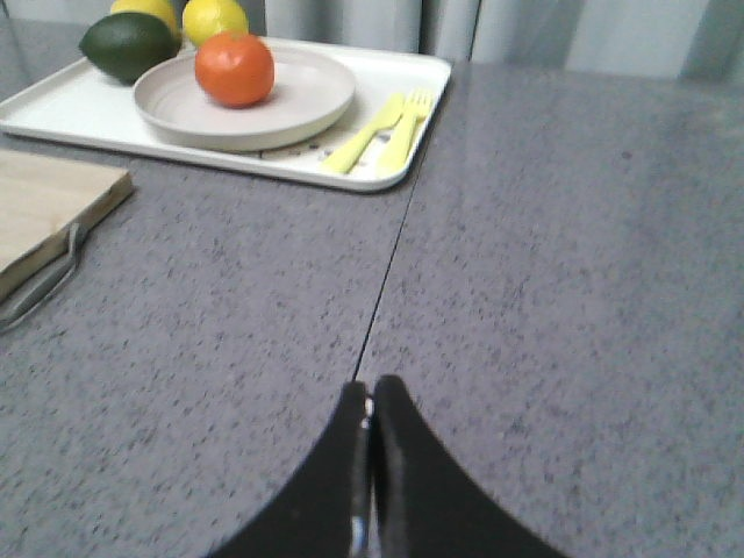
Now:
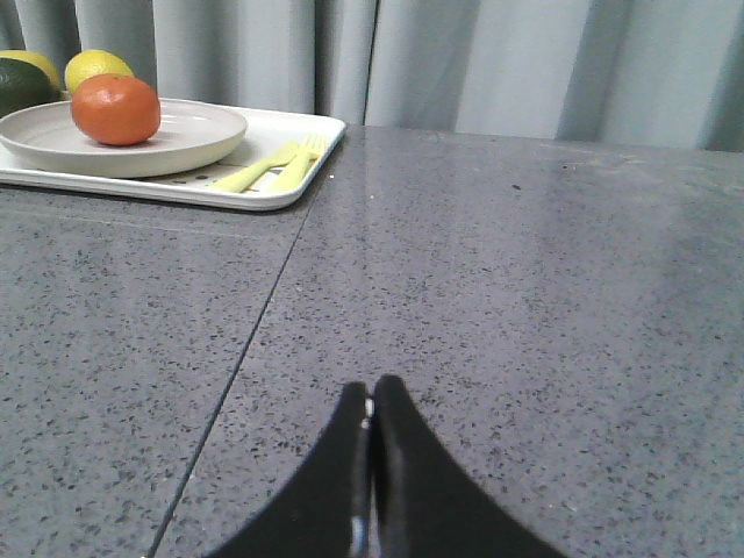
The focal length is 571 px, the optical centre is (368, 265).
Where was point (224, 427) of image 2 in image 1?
hidden
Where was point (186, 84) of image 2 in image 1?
[293, 15]
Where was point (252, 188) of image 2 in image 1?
[361, 161]
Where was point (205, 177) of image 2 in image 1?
[317, 145]
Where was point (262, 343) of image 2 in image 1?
[373, 354]
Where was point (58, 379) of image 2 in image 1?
[213, 384]
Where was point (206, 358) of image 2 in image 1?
[328, 368]
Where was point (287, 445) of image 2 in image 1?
hidden
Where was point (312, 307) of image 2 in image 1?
[416, 313]
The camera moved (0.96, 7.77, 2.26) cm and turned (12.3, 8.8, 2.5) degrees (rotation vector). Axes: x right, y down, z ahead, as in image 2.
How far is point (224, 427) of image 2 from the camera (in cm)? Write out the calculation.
Same point in image 1: hidden, so can't triangulate
Depth ~ 22.0 cm
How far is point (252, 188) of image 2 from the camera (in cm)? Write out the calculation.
Same point in image 1: (361, 161)
Lens distortion: small
Without the rotation = (361, 161) rotated by (-12.3, -8.8, -2.5) degrees = (271, 287)
Shift in y = 287 - 188 = 99 px
Pixels from centre = 287 - 265 = 22 px
Depth = (focal length * move down - pixels from centre * move ahead) / shift = (571 * 7.77 - 22 * 2.26) / 99 = (4436.67 - 49.72) / 99 = 4386.95 / 99 = 44.3 cm
